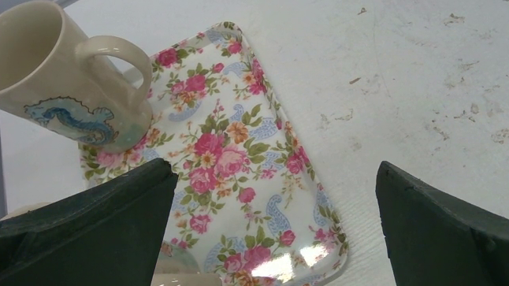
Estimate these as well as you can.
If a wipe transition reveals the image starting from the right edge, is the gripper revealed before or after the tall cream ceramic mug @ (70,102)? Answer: before
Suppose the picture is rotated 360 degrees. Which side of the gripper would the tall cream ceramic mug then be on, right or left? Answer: left
